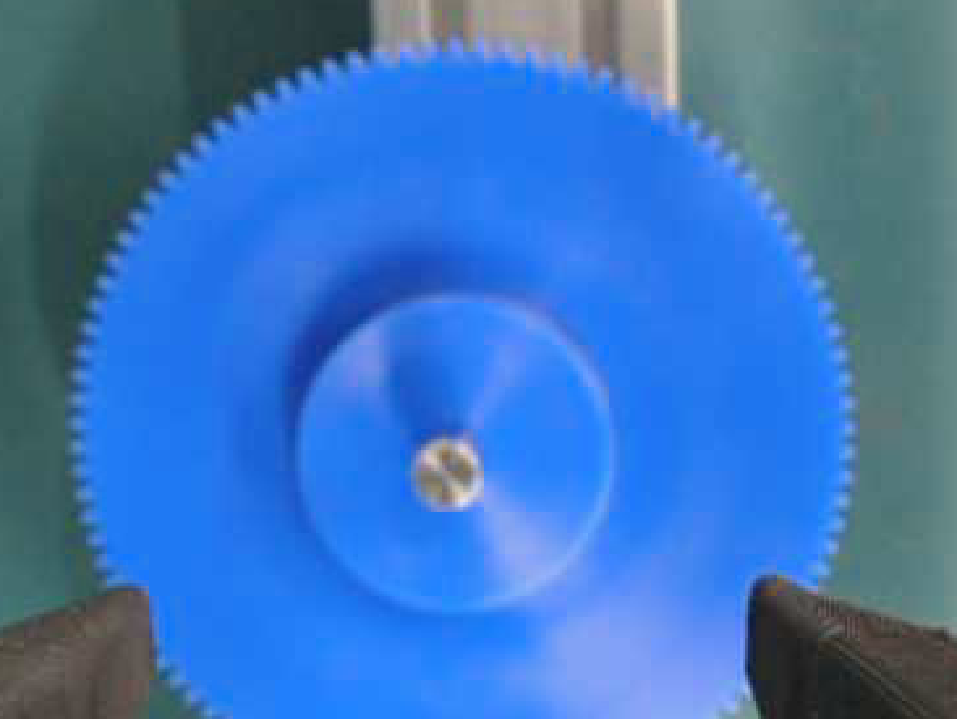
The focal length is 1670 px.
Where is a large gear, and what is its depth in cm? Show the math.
Pixel: (464, 396)
Opposite edges: (76, 467), (845, 384)
Apparent span = sqrt((845 - 76)**2 + (467 - 384)**2) = 773 px
True span ~ 15.2 cm
Depth = focal length * true span / apparent span = 1670 * 15.2 / 773 = 32.8 cm
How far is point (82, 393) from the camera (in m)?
0.329
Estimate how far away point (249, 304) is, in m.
0.321
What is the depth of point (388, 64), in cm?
31.1
